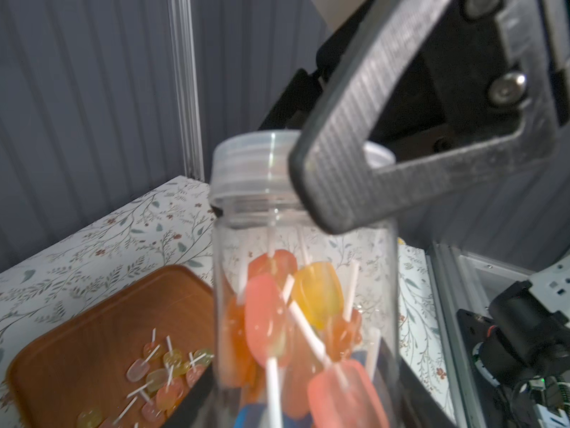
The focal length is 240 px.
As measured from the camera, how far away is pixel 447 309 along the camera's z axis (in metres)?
0.444

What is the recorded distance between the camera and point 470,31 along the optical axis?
5.2cm

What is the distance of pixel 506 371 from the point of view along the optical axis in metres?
0.320

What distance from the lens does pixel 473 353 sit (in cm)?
36.9

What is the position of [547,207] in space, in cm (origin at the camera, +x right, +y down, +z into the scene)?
(59.1, -1.4, 49.3)

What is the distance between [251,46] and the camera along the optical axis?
1.836 feet

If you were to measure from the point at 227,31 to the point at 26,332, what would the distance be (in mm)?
621

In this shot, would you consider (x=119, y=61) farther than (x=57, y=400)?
Yes

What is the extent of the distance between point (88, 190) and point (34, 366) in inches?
12.26

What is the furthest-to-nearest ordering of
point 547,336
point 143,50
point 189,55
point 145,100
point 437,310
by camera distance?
point 189,55
point 145,100
point 143,50
point 437,310
point 547,336

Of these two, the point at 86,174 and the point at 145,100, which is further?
the point at 145,100

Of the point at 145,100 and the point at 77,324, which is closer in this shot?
the point at 77,324

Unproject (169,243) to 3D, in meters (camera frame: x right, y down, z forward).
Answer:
(-0.233, 0.056, 0.510)

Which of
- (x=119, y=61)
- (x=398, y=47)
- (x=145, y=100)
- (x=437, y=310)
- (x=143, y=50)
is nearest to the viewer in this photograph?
(x=398, y=47)

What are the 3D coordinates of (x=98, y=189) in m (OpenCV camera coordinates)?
(-0.390, -0.048, 0.539)

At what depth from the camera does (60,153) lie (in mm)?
456

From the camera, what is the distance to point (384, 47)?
0.153ft

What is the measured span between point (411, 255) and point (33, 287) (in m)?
0.709

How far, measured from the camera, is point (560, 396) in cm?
32.9

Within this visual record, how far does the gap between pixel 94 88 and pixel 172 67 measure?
0.202m

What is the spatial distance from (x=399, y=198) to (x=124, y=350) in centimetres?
41.1

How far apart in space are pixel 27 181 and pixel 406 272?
711 millimetres

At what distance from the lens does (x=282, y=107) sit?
0.374ft
